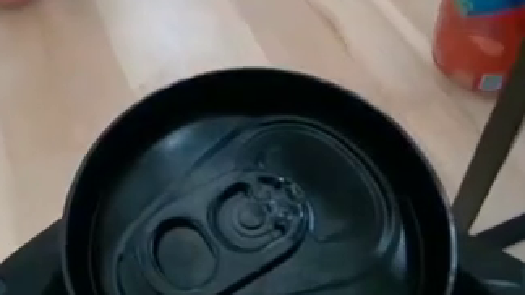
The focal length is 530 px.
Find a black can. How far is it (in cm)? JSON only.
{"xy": [261, 263], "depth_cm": 7.6}
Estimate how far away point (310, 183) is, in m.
0.08
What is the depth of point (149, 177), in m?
0.09
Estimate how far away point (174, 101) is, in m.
0.09
